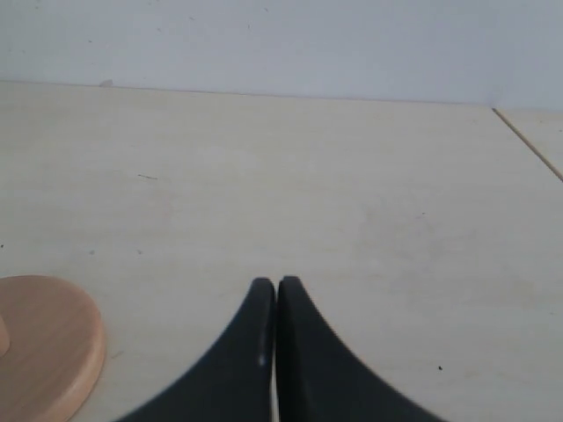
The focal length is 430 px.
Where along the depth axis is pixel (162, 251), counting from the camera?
36.5 centimetres.
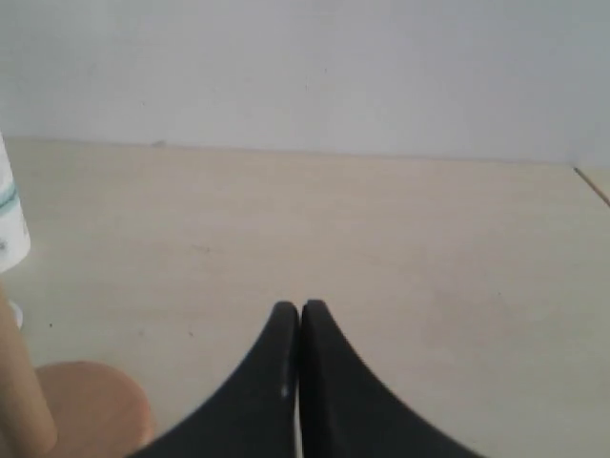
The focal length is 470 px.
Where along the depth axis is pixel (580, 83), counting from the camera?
58.7 centimetres.
